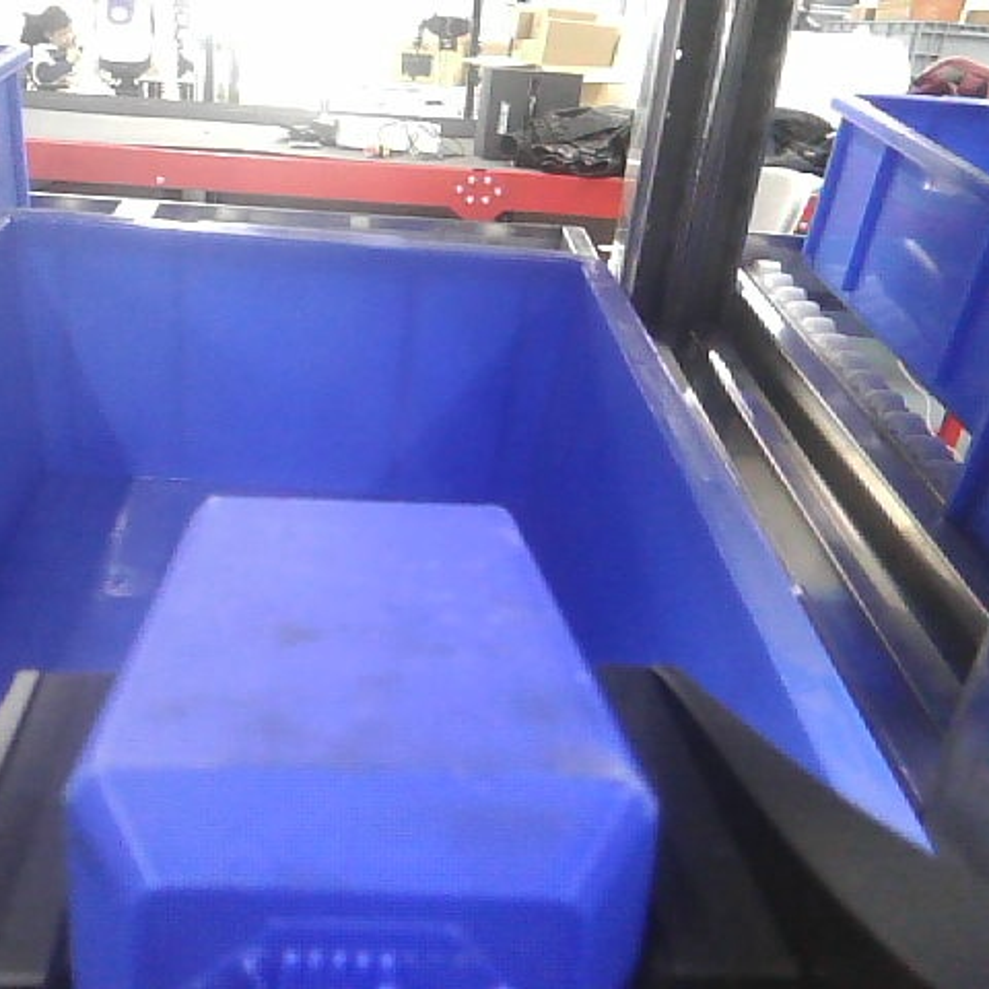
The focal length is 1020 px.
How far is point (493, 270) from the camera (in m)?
0.571
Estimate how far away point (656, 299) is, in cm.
89.2
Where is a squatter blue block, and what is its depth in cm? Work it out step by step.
Pixel: (357, 773)
Endpoints: (91, 743), (623, 743)
Span in the image = 623 - 91 = 532 px
Actual span: about 3.9 cm
Distance from the camera = focal length * actual span / span in the image = 1020 * 3.9 / 532 = 7.5 cm
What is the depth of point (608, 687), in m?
0.103
